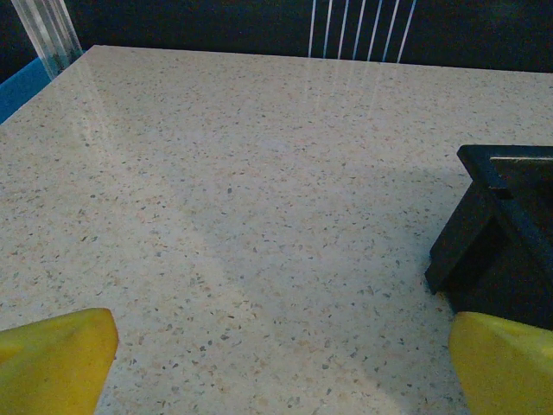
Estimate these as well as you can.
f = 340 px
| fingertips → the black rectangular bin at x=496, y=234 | 4.4 inches |
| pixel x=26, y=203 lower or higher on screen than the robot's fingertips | higher |
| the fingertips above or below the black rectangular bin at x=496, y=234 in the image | below |
